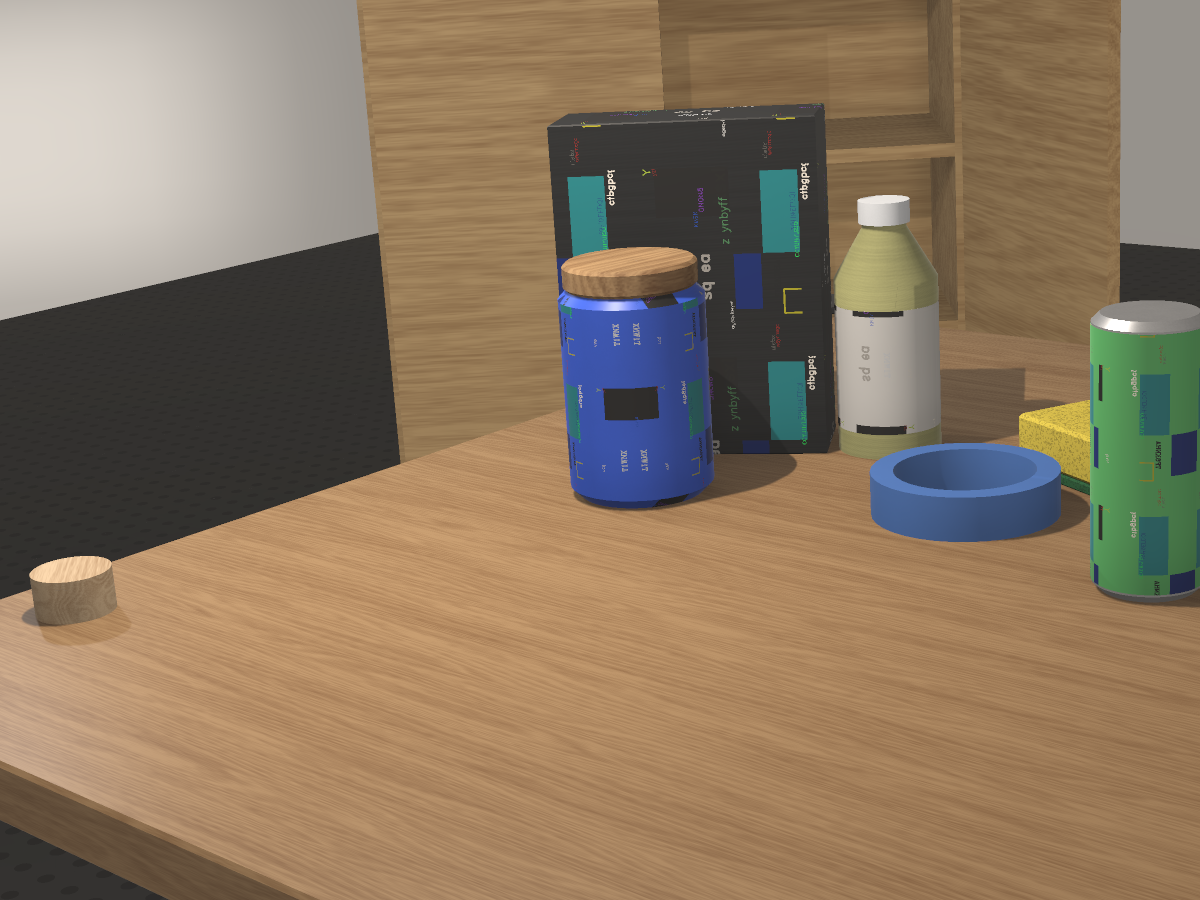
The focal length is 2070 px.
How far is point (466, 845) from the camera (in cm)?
77.3
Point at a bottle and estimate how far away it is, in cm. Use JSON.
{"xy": [886, 336], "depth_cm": 119.6}
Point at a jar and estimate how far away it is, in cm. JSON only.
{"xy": [636, 377], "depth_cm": 113.1}
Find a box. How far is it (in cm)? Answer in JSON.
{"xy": [739, 238], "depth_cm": 120.9}
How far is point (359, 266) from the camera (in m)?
6.421
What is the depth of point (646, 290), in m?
1.122
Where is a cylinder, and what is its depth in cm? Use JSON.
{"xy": [73, 590], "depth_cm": 103.1}
